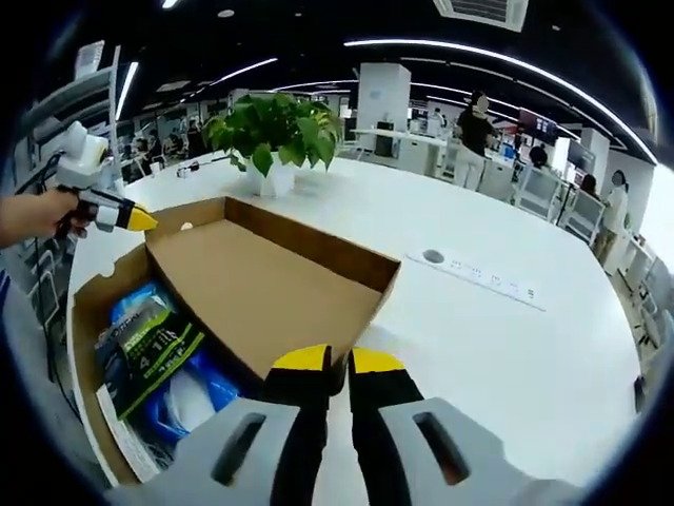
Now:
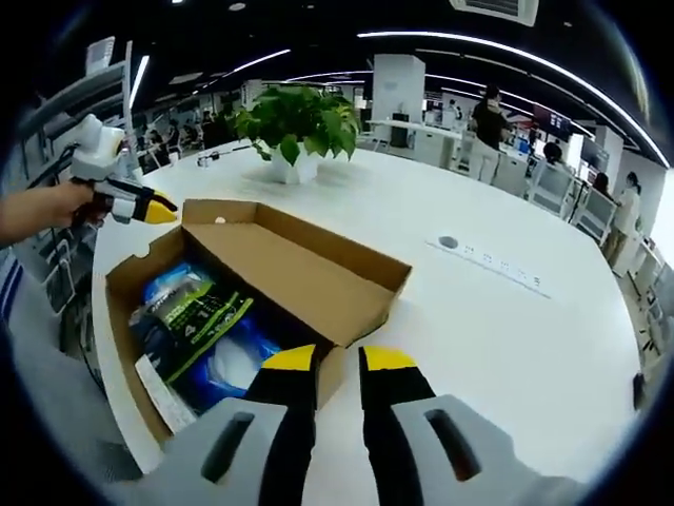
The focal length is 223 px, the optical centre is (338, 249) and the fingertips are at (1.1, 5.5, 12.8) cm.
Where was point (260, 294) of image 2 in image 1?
[209, 329]
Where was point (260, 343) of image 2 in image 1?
[211, 380]
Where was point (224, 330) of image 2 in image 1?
[175, 366]
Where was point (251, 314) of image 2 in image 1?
[201, 351]
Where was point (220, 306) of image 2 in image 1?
[173, 338]
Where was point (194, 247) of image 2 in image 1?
[156, 267]
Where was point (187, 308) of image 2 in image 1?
[145, 337]
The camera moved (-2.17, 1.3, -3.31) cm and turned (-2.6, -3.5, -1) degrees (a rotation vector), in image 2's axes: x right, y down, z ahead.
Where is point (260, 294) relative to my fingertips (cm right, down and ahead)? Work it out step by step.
In image 1: (209, 329)
Lens distortion: too large to triangulate
Estimated depth ≈ 18.3 cm
Right of the camera ≈ -6.8 cm
Down from the camera ≈ 4.0 cm
Offset = (right, down, depth) - fingertips = (-6.8, 4.0, 18.3) - (1.1, 5.5, 12.8) = (-7.9, -1.5, 5.5) cm
Between the fingers? no
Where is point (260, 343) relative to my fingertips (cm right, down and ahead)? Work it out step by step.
In image 1: (211, 380)
Lens distortion: too large to triangulate
Estimated depth ≈ 17.1 cm
Right of the camera ≈ -6.7 cm
Down from the camera ≈ 8.1 cm
Offset = (right, down, depth) - fingertips = (-6.7, 8.1, 17.1) - (1.1, 5.5, 12.8) = (-7.8, 2.6, 4.3) cm
Between the fingers? no
